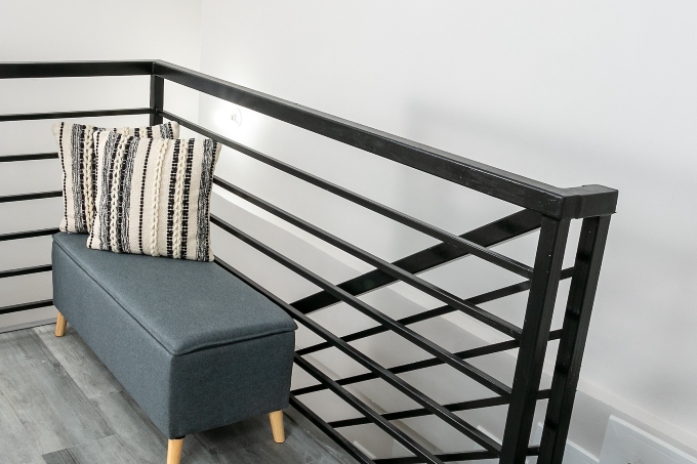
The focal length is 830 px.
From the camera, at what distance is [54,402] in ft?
7.42

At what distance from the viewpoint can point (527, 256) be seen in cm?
302

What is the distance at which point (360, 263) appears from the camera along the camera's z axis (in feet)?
12.6

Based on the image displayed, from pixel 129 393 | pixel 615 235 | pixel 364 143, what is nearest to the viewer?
pixel 364 143

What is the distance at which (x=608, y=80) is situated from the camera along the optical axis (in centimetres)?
271

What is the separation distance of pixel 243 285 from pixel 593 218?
1.00 metres

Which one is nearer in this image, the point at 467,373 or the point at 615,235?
the point at 467,373

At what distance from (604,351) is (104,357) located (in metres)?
1.61

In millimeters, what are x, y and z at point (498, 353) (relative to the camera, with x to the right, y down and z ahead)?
(541, 446, 3174)

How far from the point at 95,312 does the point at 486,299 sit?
1.10 metres

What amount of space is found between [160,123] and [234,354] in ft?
3.35

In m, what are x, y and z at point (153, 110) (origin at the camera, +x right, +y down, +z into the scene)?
(-0.66, -0.41, 2.74)

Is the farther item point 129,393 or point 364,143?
point 129,393

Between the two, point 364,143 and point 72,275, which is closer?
point 364,143

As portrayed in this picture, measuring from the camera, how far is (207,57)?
4.72 meters

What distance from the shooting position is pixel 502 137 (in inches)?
121

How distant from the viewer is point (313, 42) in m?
3.94

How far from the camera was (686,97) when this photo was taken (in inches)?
99.1

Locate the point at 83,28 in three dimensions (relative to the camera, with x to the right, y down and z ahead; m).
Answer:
(-1.43, -1.10, 4.33)

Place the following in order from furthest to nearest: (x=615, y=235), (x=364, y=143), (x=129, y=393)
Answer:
(x=615, y=235), (x=129, y=393), (x=364, y=143)

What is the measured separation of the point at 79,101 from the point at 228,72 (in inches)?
32.8

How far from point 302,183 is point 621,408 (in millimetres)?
1891

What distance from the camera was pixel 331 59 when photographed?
3.84 meters
